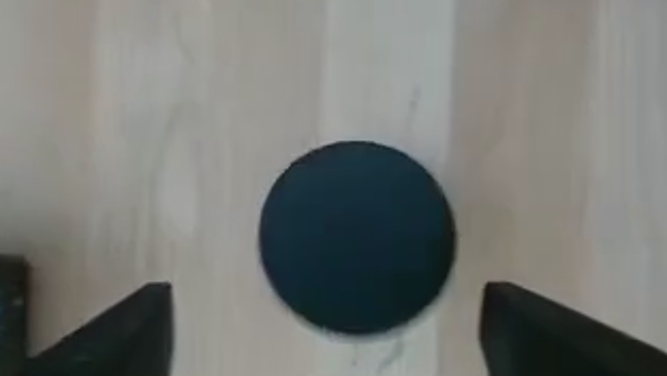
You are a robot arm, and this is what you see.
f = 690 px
How long would a straight line from the spot at pixel <197, 184> to the spot at pixel <257, 276> be?
A: 4 cm
B: 7 cm

A

For this image, determine the depth of the spot at pixel <257, 276>.
A: 25 cm
B: 12 cm

A

What's the distance to the spot at pixel <291, 370> from the camera position?
A: 25 cm
B: 15 cm

A

